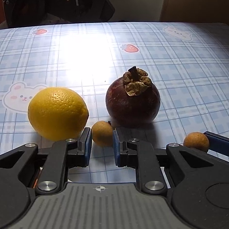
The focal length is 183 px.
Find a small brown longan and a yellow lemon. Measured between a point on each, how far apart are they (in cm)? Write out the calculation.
Small brown longan: at (102, 133), depth ≈ 17.4 cm
Yellow lemon: at (58, 113), depth ≈ 15.8 cm
Gap in the image plane ≈ 4.5 cm
Depth gap = 17.4 - 15.8 = 1.6 cm
Straight-line distance = √(gap in the image plane² + depth gap²) = √(4.5² + 1.6²) = 4.8 cm
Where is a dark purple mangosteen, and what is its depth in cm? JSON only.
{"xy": [132, 105], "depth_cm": 17.2}
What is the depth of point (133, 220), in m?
0.04
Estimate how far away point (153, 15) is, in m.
1.14
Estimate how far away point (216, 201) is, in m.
0.04
